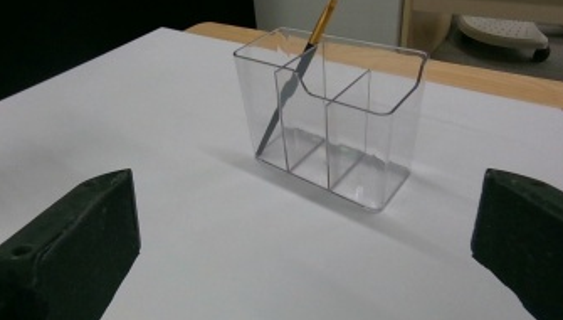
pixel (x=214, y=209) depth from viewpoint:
11.4 in
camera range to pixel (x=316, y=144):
10.5 in
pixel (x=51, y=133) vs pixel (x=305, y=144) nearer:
pixel (x=305, y=144)
